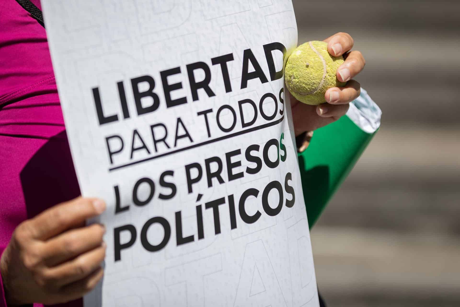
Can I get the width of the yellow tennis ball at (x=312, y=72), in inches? 2.6 in
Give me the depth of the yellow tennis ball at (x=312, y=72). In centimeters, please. 63.2 cm
